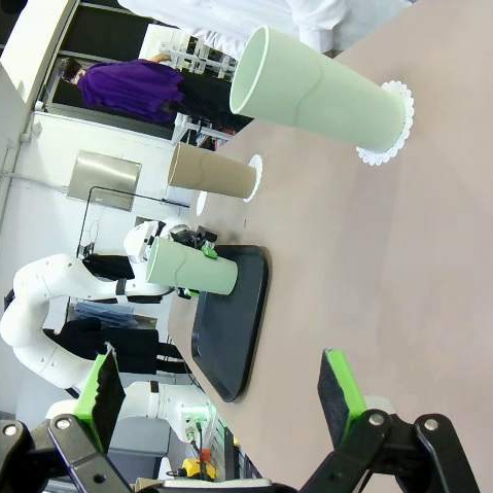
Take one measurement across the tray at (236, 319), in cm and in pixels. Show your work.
Actual size ≈ 26.7 cm
Opposite edges: (214, 388), (243, 245)
Size in pixels = √((243 - 214)² + (388 - 245)²) = 146 px
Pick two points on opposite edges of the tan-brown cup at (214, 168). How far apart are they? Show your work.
Actual size ≈ 7.3 cm
Opposite edges: (211, 192), (217, 154)
Size in pixels = √((217 - 211)² + (192 - 154)²) = 38 px
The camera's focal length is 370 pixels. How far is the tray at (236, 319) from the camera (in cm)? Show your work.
Depth = focal length · actual size / size in pixels = 370 · 26.7 / 146 = 67.7 cm
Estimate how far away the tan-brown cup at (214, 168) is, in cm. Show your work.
Depth = focal length · actual size / size in pixels = 370 · 7.3 / 38 = 71.1 cm
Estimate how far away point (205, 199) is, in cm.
106.0
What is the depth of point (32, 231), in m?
4.192
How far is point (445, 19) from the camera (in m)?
0.256
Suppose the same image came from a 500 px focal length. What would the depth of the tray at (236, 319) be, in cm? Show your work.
Depth = focal length · actual size / size in pixels = 500 · 26.7 / 146 = 91.4 cm
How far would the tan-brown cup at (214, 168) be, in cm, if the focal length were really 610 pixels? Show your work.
Depth = focal length · actual size / size in pixels = 610 · 7.3 / 38 = 117.2 cm
